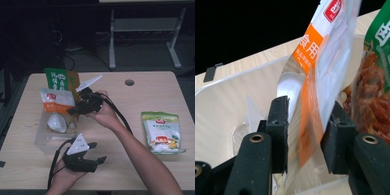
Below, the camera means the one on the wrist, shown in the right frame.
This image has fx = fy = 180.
[request] How far is the surface at (379, 119) from me, looking through this camera? Answer in cm. Answer in a sentence.
[reply] From the lens, the surface at (379, 119) is about 15.0 centimeters away.
[request] From the camera, how far is the surface at (280, 110)? Answer in cm. Tell me briefly.
[reply] The camera depth at the surface at (280, 110) is 8.9 centimeters.
[request] Depth reading at the surface at (253, 94)? Answer in cm. Answer in a sentence.
[reply] Measured from the camera, the surface at (253, 94) is 24.8 centimeters away.
[request] From the viewpoint of this shot, is the surface at (241, 80) under 40 centimeters away?
[reply] yes
[request] How far from the camera would you say the surface at (275, 139) is? Answer in cm. Answer in a sentence.
[reply] Looking through the camera, the surface at (275, 139) is about 7.6 centimeters away.
[request] From the camera's point of view, is the surface at (227, 87) more than 50 centimeters away?
[reply] no
[request] Tell me how far into the scene the surface at (277, 80) sits, measured from the camera. Answer in cm. Answer in a sentence.
[reply] The range from the camera to the surface at (277, 80) is 24.4 centimeters.
[request] What's the length of the vector from the surface at (227, 87) to the surface at (280, 110)? Answer in cm. Answer in a sentence.
[reply] The straight-line distance between the surface at (227, 87) and the surface at (280, 110) is 16.1 centimeters.
